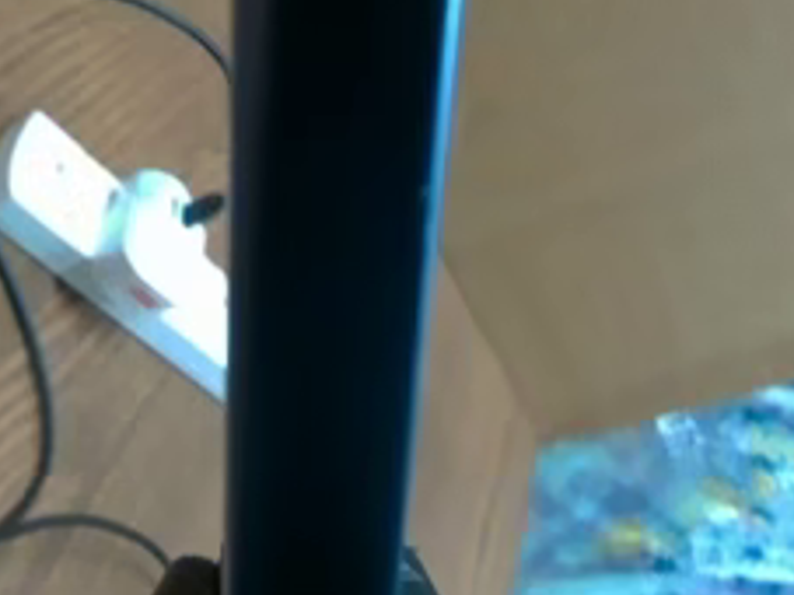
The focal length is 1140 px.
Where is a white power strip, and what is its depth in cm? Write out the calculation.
Position in the image: (89, 222)
Opposite edges: (88, 300), (178, 183)
Size in the image = sqrt((178 - 88)^2 + (300 - 183)^2) = 148 px
Physical size ≈ 7.2 cm
Distance = focal length * physical size / size in the image = 1140 * 7.2 / 148 = 55.5 cm
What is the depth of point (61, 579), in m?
0.489
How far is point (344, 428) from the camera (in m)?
0.062
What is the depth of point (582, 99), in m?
0.936
